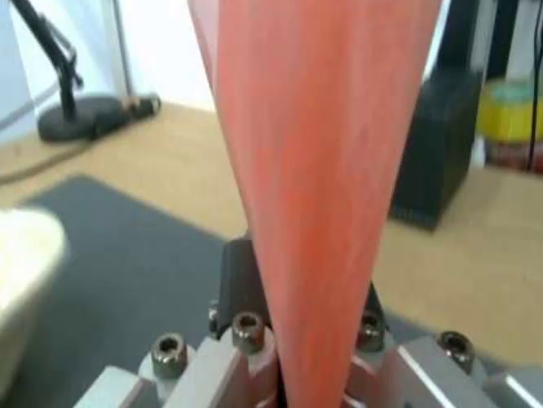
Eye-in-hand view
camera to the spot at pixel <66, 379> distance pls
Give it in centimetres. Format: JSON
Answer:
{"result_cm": 24.6}
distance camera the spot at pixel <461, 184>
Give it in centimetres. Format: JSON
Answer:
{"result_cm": 45.6}
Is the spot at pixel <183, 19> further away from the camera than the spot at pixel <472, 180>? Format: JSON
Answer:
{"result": true}
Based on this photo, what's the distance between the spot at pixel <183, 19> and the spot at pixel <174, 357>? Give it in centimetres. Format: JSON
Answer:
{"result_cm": 67.8}
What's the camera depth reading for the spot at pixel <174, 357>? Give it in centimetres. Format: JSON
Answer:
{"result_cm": 8.7}
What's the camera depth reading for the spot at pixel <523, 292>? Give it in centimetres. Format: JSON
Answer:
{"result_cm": 31.9}
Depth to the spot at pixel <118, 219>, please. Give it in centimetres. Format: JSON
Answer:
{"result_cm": 38.0}
